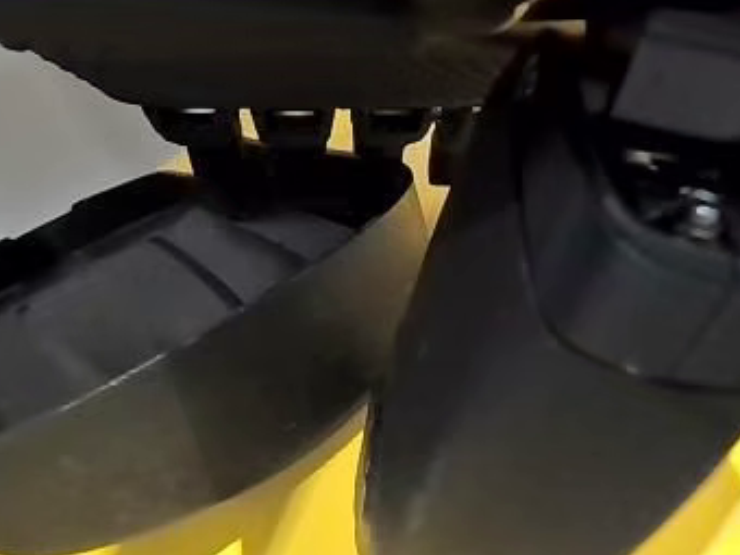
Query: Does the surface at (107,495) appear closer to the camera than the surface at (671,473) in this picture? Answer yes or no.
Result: no
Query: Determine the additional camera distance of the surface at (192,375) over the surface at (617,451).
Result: 6.4 cm
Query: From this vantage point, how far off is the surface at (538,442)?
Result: 7.2 cm
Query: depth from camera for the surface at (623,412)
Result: 6.6 cm
